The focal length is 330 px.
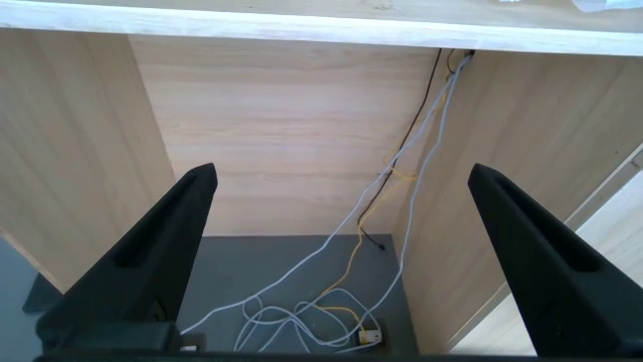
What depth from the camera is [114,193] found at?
65.4 cm

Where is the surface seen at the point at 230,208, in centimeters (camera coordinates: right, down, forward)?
(-30.5, 6.3, 111.7)

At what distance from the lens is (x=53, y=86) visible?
1.628ft

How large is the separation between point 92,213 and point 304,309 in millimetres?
683

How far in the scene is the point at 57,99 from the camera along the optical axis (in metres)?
0.50

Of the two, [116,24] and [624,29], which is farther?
[624,29]

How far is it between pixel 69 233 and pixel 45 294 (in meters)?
0.72

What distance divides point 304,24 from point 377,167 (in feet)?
2.72

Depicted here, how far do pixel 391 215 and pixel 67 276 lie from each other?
36.10 inches

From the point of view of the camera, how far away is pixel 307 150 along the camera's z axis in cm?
96.8

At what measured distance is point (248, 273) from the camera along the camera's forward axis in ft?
3.73

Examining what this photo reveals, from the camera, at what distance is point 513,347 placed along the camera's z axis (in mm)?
824

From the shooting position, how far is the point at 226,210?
3.689 ft

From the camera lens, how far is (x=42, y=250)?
472 mm

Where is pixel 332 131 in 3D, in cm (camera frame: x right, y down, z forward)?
(2.4, -15.9, 92.6)

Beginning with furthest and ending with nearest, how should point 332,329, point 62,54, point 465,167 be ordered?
point 332,329
point 465,167
point 62,54

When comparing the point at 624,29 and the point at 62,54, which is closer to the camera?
the point at 624,29

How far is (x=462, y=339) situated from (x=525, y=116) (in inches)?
20.38

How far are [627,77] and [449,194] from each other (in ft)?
1.47

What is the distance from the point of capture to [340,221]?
3.944 feet

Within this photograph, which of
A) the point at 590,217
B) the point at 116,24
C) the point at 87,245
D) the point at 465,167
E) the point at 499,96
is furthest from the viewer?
the point at 465,167

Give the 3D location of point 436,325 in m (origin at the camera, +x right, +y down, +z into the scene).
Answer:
(0.303, 0.363, 0.912)

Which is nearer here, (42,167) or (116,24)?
(116,24)
